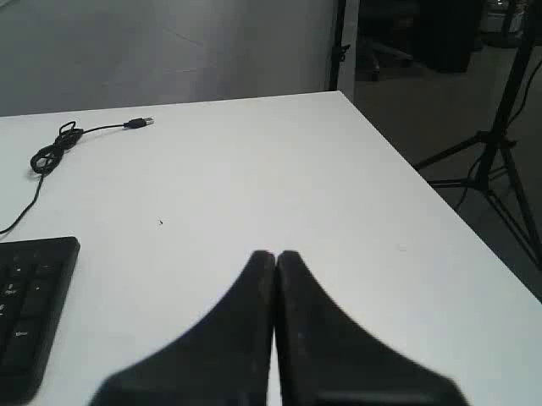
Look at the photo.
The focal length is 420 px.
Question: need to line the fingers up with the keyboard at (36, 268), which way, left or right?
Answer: left

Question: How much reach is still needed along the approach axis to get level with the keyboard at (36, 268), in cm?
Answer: about 18.4 centimetres

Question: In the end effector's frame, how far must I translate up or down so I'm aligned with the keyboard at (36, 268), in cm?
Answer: 10.0 centimetres down

